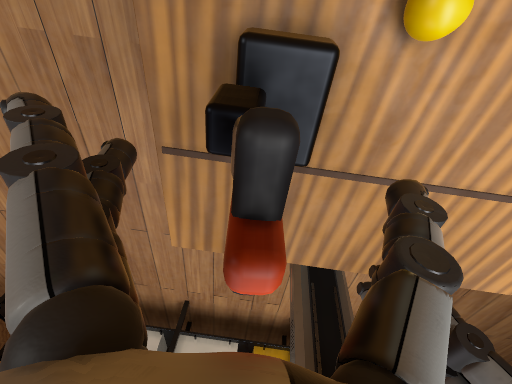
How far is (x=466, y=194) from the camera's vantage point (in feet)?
1.238

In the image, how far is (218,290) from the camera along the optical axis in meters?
2.240

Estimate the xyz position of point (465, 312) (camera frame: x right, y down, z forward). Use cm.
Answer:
(171.0, 98.3, 209.1)

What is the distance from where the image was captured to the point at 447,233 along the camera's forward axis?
0.433 m

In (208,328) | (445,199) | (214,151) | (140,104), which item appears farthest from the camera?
(208,328)

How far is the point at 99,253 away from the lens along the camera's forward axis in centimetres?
4.9

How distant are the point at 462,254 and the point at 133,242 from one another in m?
1.972

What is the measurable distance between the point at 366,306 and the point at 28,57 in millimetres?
1635

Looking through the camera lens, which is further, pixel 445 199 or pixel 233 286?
pixel 445 199

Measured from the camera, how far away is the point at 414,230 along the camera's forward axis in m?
0.098

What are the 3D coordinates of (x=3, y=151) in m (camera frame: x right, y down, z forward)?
(-1.478, -0.237, 1.500)

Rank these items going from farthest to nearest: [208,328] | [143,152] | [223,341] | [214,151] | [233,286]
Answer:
1. [208,328]
2. [223,341]
3. [143,152]
4. [214,151]
5. [233,286]

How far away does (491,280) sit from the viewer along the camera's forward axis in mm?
498

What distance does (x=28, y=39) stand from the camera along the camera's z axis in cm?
110.3

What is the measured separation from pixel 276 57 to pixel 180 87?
138mm

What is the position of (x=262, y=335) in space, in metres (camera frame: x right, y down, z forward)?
(0.069, 1.527, 2.725)

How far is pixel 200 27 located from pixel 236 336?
3.081 metres

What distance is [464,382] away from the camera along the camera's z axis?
13.1cm

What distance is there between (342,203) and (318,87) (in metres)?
0.213

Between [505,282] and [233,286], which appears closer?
[233,286]

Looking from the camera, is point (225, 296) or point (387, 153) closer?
point (387, 153)

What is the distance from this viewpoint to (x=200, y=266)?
203.9cm
